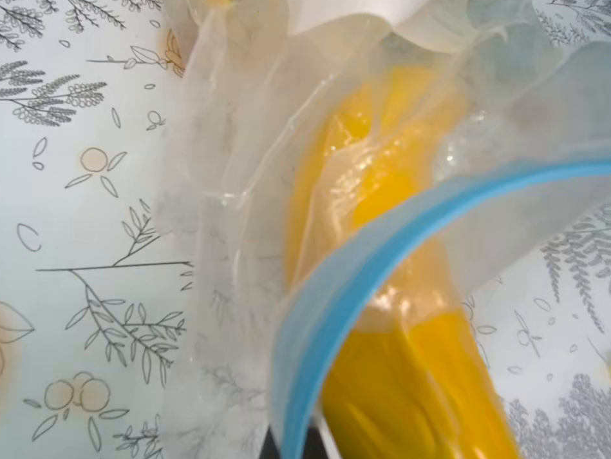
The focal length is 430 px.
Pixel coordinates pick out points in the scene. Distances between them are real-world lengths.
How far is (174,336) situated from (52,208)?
0.201 feet

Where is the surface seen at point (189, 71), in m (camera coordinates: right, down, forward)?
(-0.050, -0.063, 0.179)

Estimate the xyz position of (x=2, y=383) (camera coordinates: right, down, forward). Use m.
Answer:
(-0.094, 0.044, 0.135)

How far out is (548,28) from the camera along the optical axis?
27.8 cm

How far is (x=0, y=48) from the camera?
15.7 cm

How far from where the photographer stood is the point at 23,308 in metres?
0.141

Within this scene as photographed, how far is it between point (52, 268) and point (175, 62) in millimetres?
92

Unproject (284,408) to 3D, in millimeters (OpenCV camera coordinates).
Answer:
(-4, 31, 84)

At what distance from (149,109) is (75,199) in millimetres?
45

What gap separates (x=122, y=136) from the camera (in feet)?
0.544

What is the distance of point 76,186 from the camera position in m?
0.156

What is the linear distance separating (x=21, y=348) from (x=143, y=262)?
4.5 cm

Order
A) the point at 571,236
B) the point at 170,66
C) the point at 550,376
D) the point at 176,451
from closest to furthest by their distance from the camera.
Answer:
the point at 176,451, the point at 170,66, the point at 550,376, the point at 571,236

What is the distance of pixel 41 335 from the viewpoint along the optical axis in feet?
0.465

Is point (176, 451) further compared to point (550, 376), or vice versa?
point (550, 376)

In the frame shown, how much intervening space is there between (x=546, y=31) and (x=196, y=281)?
259 mm

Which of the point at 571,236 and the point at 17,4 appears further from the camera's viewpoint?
the point at 571,236

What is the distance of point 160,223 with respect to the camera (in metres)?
0.164

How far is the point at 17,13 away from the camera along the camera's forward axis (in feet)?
0.531

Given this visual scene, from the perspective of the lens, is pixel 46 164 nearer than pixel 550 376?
Yes

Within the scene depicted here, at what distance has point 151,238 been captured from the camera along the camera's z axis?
16.1 cm

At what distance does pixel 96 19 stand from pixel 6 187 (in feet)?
0.249

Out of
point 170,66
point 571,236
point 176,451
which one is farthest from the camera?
point 571,236
